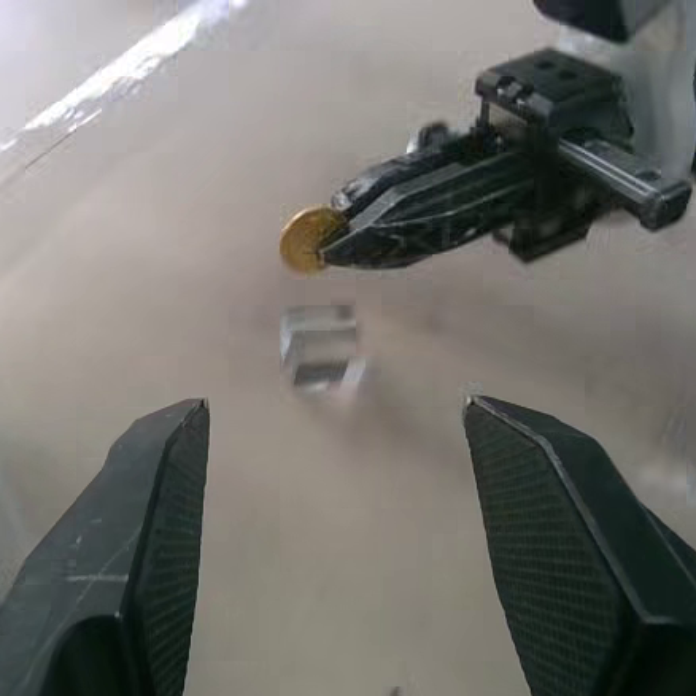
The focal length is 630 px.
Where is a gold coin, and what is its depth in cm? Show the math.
Position in the image: (304, 239)
Opposite edges: (285, 225), (323, 244)
Size in the image = √((323 − 285)² + (244 − 225)²) = 42 px
Actual size ≈ 1.6 cm
Depth = focal length × actual size / size in the image = 630 × 1.6 / 42 = 24.0 cm
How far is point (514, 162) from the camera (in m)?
0.211
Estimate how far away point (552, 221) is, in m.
0.223
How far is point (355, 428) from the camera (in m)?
0.232
